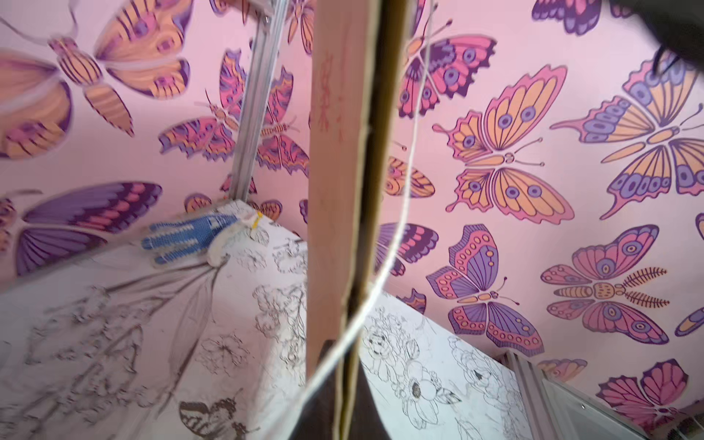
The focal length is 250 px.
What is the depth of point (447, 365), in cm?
44.6
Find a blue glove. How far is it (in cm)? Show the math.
Position in the image: (179, 239)
Endpoints: (186, 220), (195, 254)
Apparent span = sqrt((195 - 186)**2 + (254 - 220)**2) = 35 px
True span ~ 6.5 cm
Distance = focal length * true span / apparent span = 250 * 6.5 / 35 = 46.4 cm
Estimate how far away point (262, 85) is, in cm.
54.1
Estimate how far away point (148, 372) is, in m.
0.28
